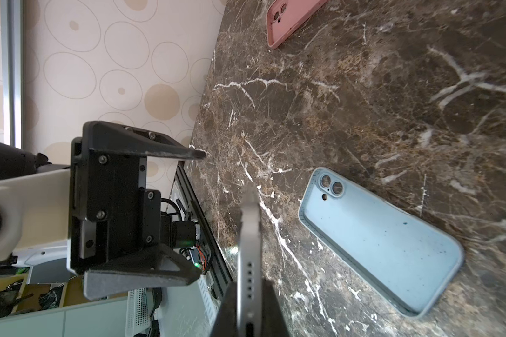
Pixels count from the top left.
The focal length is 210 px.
Would the phone case at (408, 258) make it through a 10 cm-wide passage? Return a boolean.
Answer: true
How far away from the viewer does the phone case at (408, 258) sit in centimeters?
Answer: 18.6
